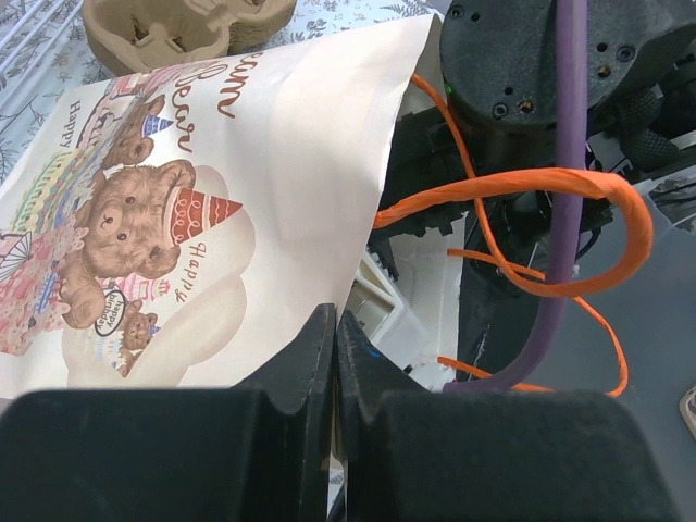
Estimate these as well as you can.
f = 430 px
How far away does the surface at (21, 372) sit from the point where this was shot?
0.204 metres
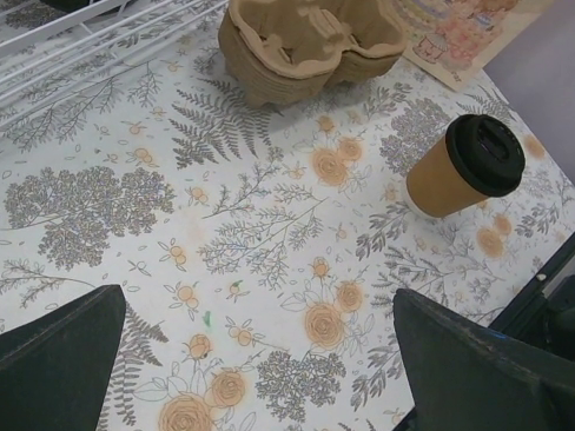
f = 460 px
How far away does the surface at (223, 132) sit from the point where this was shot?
0.456 metres
